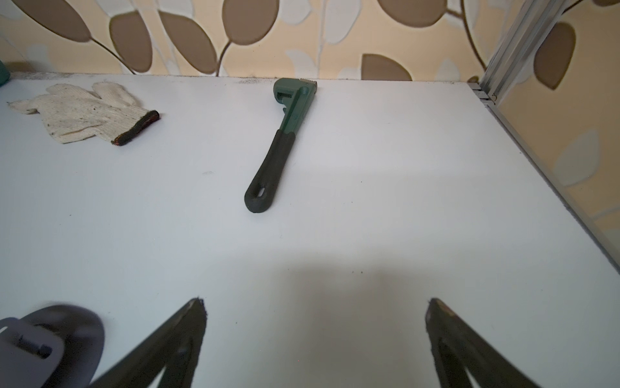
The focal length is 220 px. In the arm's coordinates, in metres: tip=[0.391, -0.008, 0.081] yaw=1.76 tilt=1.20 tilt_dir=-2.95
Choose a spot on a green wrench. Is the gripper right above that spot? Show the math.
Green wrench: at (294, 92)
Spot straight below the gripper: (315, 345)
Error right in the image ≈ -0.034 m
Error up in the image ≈ 0.289 m
Image right, in the arm's axes = (cos(yaw), sin(yaw)) = (cos(1.76), sin(1.76)) = (-0.188, 0.982)
Image up, in the arm's axes = (-sin(yaw), cos(yaw)) = (-0.982, -0.188)
Move = error right × image right + error up × image up = -0.034 × (-0.188, 0.982) + 0.289 × (-0.982, -0.188) = (-0.277, -0.088) m
Target = tip + move = (0.391, -0.008) + (-0.277, -0.088) = (0.114, -0.096) m
Length of the move = √((-0.277)² + (-0.088)²) = 0.291 m
Lined up (within 0.02 m)? 0.291 ≥ 0.02, so no
